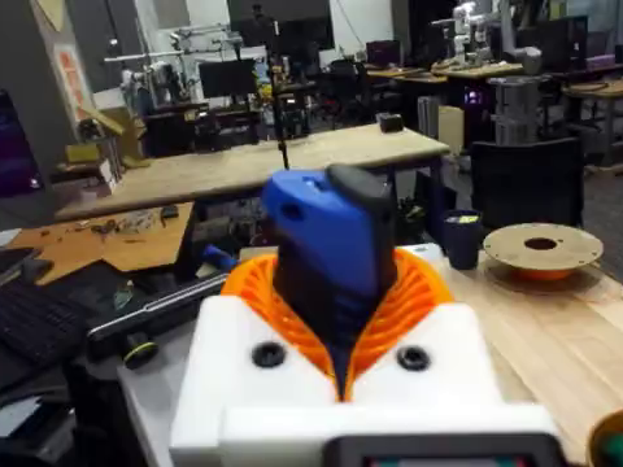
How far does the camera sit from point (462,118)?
It's 458.7 centimeters away.
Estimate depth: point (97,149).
Point (97,149) sits about 230.7 centimeters away.
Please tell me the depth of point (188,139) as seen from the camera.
It's about 317.0 centimeters away.
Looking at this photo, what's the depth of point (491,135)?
The camera is 479.7 centimeters from point (491,135).
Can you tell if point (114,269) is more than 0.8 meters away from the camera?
yes
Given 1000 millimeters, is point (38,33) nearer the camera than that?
no
